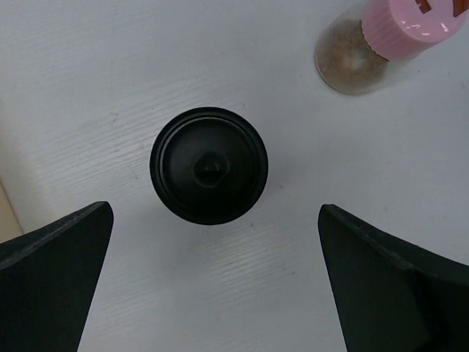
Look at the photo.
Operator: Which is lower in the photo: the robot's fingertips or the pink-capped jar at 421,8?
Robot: the robot's fingertips
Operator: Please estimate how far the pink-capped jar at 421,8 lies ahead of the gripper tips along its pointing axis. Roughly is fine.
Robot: 0.11 meters
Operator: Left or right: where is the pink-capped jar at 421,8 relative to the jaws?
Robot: right
